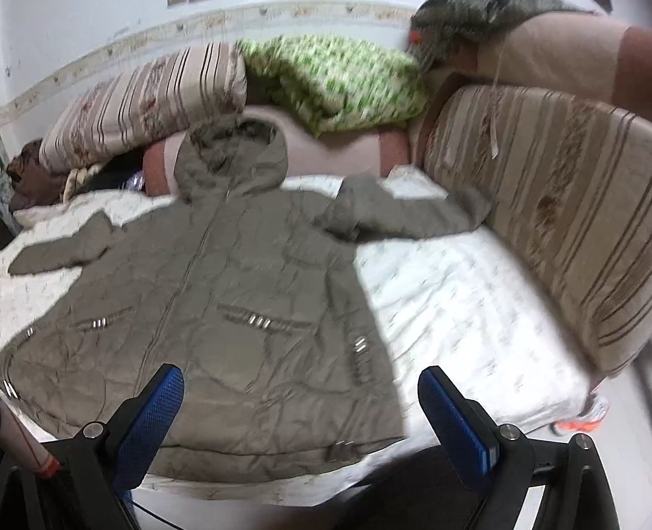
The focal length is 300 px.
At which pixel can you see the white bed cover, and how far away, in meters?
[468,301], 0.396 meters

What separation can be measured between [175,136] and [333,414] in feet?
2.89

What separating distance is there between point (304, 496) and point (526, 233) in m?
0.53

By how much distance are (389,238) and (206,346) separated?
37.6cm

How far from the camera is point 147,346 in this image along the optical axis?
0.31m

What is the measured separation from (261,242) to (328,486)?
385 millimetres

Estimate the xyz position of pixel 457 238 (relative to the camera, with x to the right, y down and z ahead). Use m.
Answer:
(0.262, -0.055, 0.557)

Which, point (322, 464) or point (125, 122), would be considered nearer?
point (322, 464)

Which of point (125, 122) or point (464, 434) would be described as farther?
point (125, 122)

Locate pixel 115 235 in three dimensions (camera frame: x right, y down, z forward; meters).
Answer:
(-0.451, -0.071, 0.534)

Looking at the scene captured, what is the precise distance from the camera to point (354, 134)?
82.0 cm

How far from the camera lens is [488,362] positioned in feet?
1.02

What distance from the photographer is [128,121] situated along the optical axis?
0.69m

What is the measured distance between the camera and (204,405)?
0.26 m

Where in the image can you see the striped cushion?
(566,218)

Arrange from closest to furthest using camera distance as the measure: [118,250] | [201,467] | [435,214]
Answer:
[201,467] < [118,250] < [435,214]

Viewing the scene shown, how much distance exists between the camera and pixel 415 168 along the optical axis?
86.8 centimetres

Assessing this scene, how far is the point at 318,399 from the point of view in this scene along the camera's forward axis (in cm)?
26.0

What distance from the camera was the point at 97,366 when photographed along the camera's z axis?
27.6cm
